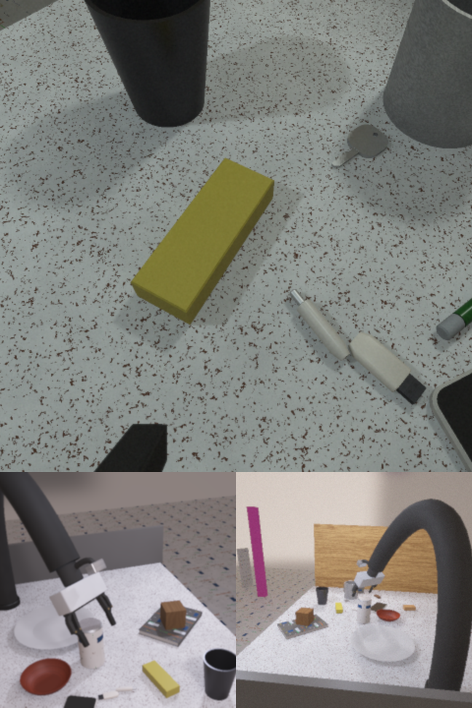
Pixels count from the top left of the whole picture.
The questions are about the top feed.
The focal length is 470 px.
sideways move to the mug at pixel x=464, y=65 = right by 107 millimetres
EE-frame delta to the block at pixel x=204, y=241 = left by 57 millimetres, up by 54 millimetres, forward by 147 millimetres
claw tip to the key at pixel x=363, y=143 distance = 258 millimetres
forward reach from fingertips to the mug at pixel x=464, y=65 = 162 millimetres
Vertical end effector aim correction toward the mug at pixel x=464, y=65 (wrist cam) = up
